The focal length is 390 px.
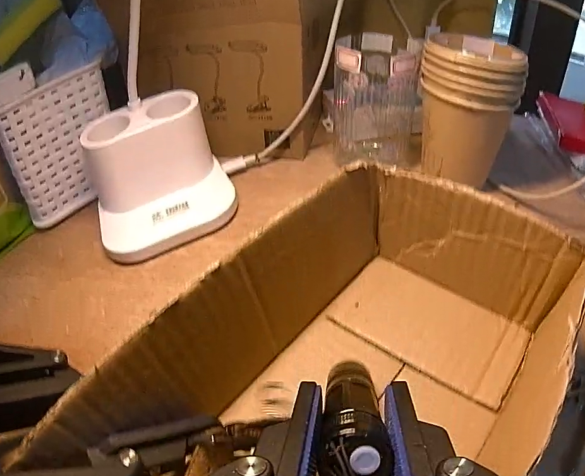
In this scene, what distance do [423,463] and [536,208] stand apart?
0.859 ft

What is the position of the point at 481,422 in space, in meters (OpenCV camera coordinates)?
(0.085, 0.084, 0.148)

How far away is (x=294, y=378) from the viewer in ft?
0.595

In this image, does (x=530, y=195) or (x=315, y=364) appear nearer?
(x=315, y=364)

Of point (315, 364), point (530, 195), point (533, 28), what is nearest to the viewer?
point (315, 364)

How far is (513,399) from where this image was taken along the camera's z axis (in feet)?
0.457

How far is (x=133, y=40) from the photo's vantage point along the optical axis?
0.731 ft

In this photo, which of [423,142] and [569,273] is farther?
[423,142]

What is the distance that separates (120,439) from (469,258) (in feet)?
0.600

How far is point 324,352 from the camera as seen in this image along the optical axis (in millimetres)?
190

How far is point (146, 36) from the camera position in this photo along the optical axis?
26.7 cm

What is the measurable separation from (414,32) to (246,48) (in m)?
0.187

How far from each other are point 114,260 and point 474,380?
24.1 cm

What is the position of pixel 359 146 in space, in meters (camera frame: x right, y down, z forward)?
(0.048, -0.068, 0.279)

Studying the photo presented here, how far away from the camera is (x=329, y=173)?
31.0 cm

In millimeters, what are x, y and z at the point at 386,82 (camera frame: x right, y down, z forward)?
(59, -105, 240)

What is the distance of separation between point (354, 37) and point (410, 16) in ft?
0.385

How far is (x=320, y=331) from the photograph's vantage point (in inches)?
7.86

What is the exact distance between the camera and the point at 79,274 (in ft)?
0.822

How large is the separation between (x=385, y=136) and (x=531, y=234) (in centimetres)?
14.1

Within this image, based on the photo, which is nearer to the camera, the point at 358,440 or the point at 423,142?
the point at 358,440

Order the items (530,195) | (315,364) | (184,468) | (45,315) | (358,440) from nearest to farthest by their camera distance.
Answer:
(358,440) < (184,468) < (315,364) < (45,315) < (530,195)

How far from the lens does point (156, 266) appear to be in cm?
25.0
